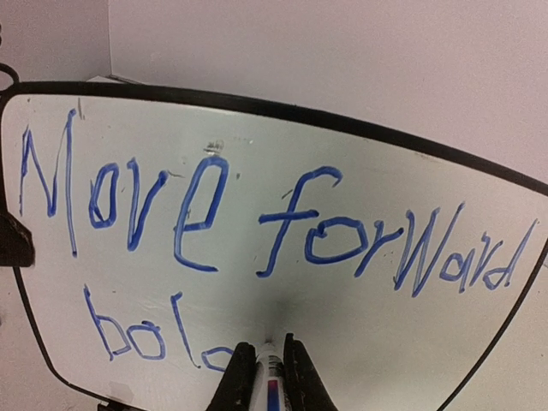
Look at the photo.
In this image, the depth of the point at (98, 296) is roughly 0.132 m.
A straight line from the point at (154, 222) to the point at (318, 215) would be 0.066 m long.
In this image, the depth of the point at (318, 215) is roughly 0.114 m.
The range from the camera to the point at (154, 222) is 0.115 m.
